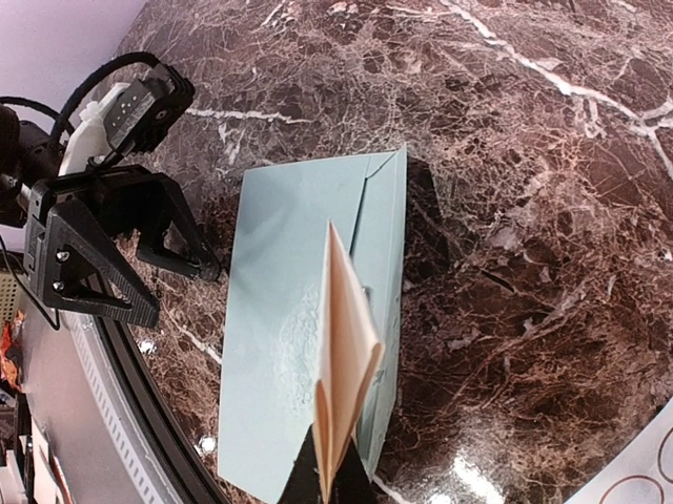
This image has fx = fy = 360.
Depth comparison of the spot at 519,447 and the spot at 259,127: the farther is the spot at 259,127.
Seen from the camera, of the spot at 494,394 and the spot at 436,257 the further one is the spot at 436,257.
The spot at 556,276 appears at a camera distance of 0.13 metres.
